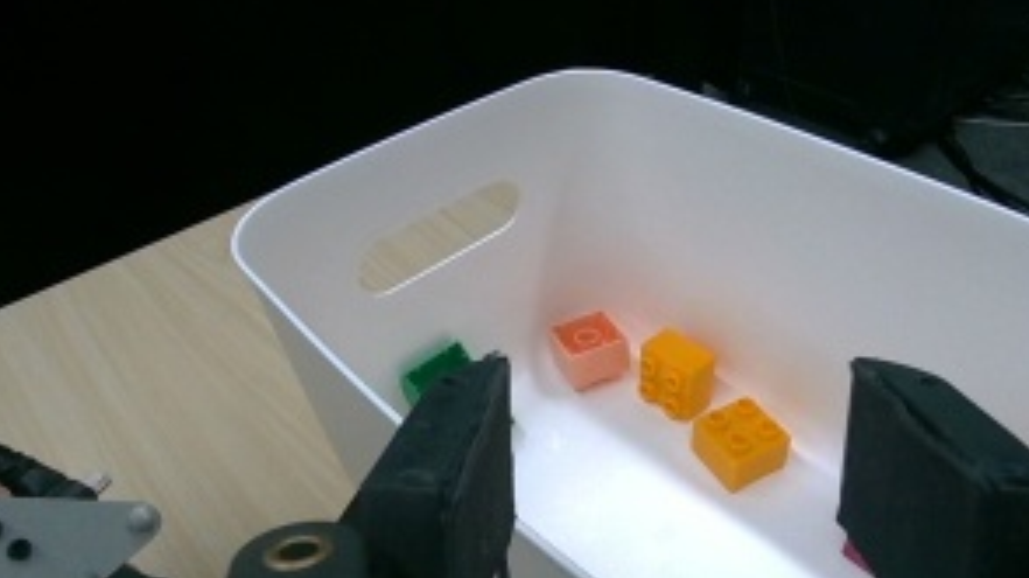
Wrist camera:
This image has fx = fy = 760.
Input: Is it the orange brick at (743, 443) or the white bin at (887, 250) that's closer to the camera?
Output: white bin
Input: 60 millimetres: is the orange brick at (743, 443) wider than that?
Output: no
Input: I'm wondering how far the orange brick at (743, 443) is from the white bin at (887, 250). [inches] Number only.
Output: 4.1
